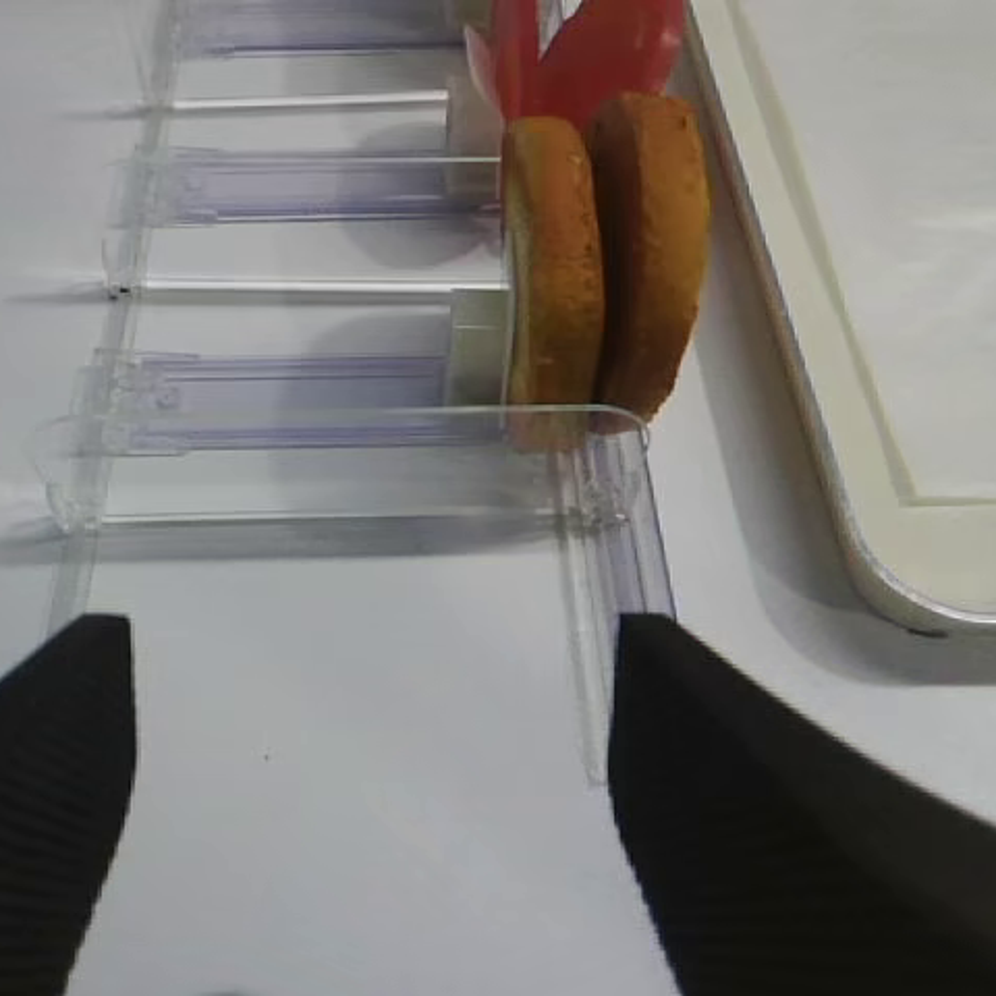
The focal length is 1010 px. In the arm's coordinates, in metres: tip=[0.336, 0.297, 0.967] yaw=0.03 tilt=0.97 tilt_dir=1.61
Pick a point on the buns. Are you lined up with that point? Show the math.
Buns: at (590, 262)
Going straight down, the gripper lands at: (375, 926)
Gap right in the image ≈ 0.056 m
Gap up in the image ≈ 0.142 m
Image right, in the arm's axes = (cos(yaw), sin(yaw)) = (cos(0.03), sin(0.03)) = (1.000, 0.030)
Image up, in the arm's axes = (-sin(yaw), cos(yaw)) = (-0.030, 1.000)
Move = gap right × image right + gap up × image up = 0.056 × (1.000, 0.030) + 0.142 × (-0.030, 1.000) = (0.052, 0.144) m
Target = tip + move = (0.336, 0.297) + (0.052, 0.144) = (0.388, 0.441) m
Length of the move = √(0.052² + 0.144²) = 0.153 m
Lined up (within 0.02 m)? 0.153 ≥ 0.02, so no
